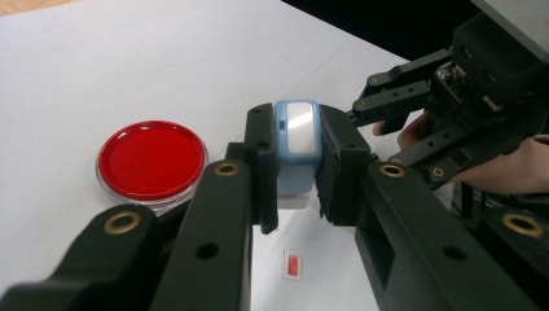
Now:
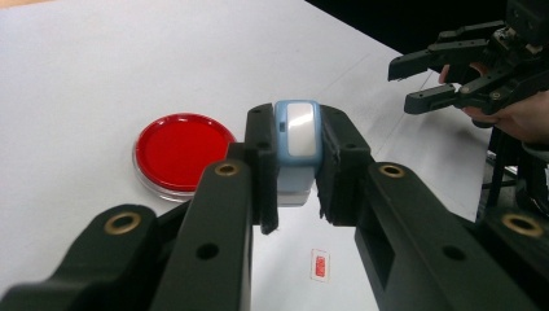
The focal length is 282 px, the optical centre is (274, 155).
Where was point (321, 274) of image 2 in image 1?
[294, 272]
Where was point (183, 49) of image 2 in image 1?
[150, 56]
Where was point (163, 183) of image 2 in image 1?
[129, 194]
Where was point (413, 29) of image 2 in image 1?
[388, 20]
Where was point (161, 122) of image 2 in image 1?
[124, 132]
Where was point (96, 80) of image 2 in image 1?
[58, 93]
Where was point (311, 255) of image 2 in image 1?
[283, 255]
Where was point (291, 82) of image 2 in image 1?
[263, 81]
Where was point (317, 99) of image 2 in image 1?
[289, 96]
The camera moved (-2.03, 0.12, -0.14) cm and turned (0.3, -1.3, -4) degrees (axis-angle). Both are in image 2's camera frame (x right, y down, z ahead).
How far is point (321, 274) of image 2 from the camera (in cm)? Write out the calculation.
Same point in image 1: (294, 272)
Lens distortion: small
With the camera's turn undone = (294, 272) rotated by (-0.3, 1.3, 4) degrees = (292, 275)
Disparity in x = 292 - 321 = -29 px
Pixels from centre = 292 - 274 = 18 px
Depth = (focal length × move right - pixels from centre × move ahead) / disparity = (282 × (-2.03) - 18 × (-0.14)) / (-29) = (-572.46 - (-2.52)) / (-29) = -569.94 / (-29) = 19.7 cm
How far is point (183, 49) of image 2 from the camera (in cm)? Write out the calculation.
Same point in image 1: (150, 56)
Lens distortion: small
With the camera's turn undone = (150, 56) rotated by (-0.3, 1.3, 4) degrees = (165, 50)
Disparity in x = 165 - 183 = -18 px
Pixels from centre = 165 - 274 = -109 px
Depth = (focal length × move right - pixels from centre × move ahead) / disparity = (282 × (-2.03) - (-109) × (-0.14)) / (-18) = (-572.46 - 15.26) / (-18) = -587.72 / (-18) = 32.7 cm
